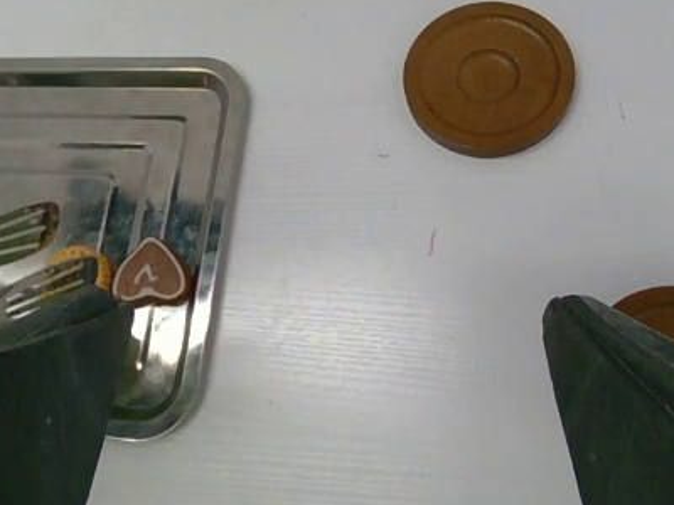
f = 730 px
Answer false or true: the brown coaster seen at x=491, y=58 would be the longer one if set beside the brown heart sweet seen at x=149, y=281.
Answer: true
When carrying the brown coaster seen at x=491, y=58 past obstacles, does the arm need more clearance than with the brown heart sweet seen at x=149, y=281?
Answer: yes
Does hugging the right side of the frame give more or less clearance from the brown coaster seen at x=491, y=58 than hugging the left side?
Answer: less
